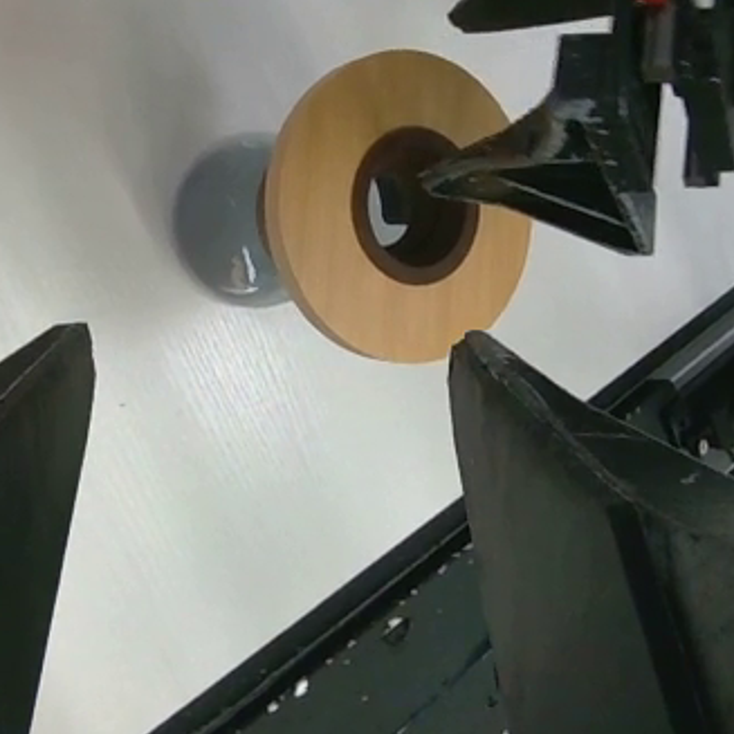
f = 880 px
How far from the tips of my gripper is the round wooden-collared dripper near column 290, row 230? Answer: 16 cm.
